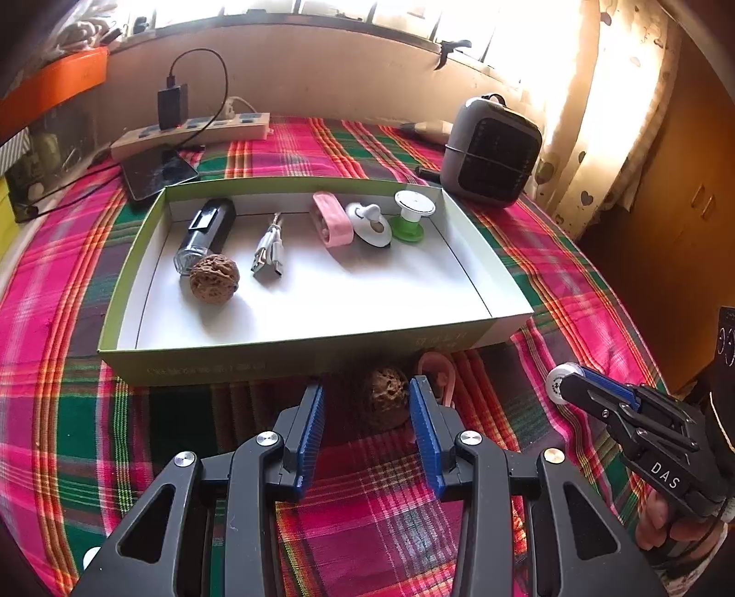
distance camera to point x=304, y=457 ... 7 cm
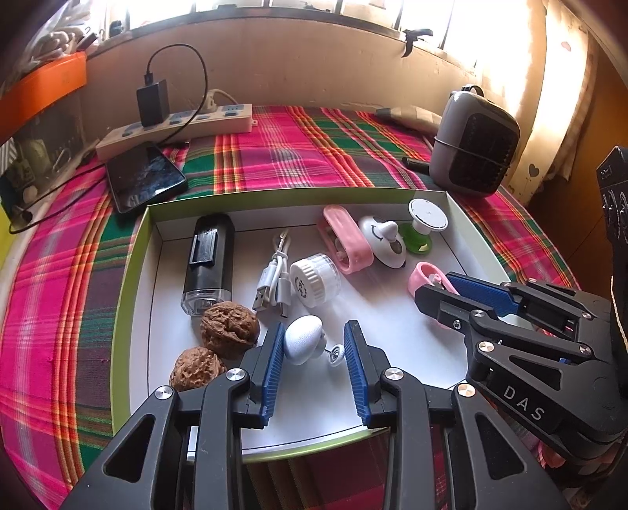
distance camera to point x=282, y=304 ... 13 cm
